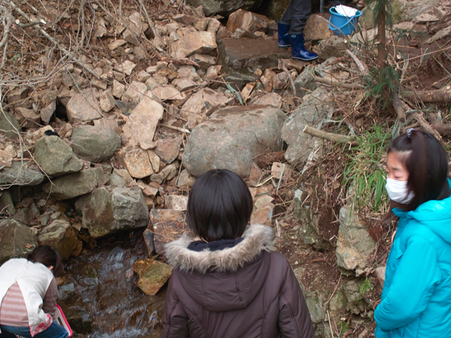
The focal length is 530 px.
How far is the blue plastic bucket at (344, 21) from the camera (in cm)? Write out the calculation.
Endpoints: (328, 19), (358, 19)
True size ≈ 30.0 cm
Size in the image = 358 − 328 = 30 px
Depth = focal length × true size / size in the image = 530 × 30.0 / 30 = 530.0 cm
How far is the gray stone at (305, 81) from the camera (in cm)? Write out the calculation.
Endpoints: (304, 66), (304, 95)
True size ≈ 31.0 cm
Size in the image = 95 − 66 = 29 px
Depth = focal length × true size / size in the image = 530 × 31.0 / 29 = 566.6 cm
